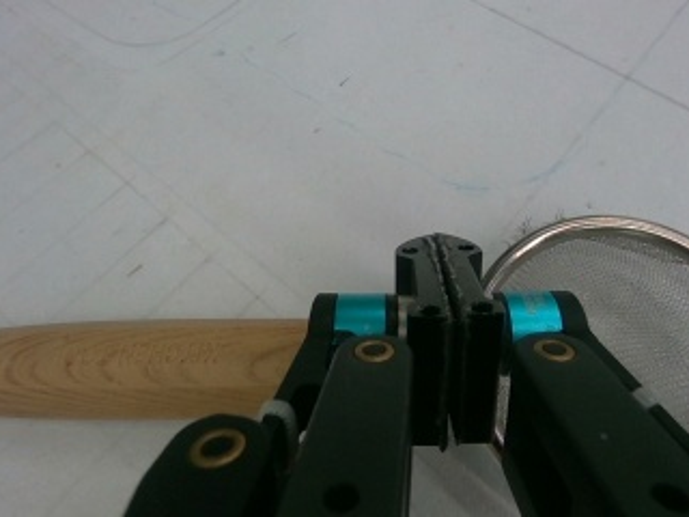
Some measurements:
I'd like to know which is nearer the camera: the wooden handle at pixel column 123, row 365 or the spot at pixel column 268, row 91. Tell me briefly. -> The wooden handle at pixel column 123, row 365 is in front.
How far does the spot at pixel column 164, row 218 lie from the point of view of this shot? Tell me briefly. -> The depth is 14.3 cm.
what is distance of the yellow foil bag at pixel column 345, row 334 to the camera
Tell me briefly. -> I don't see a yellow foil bag.
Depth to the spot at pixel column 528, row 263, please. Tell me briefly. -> The camera is 10.2 cm from the spot at pixel column 528, row 263.
